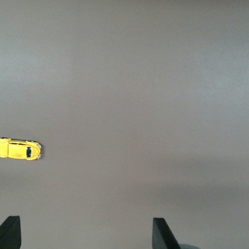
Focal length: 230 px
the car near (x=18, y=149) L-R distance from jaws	Left 0.183 m
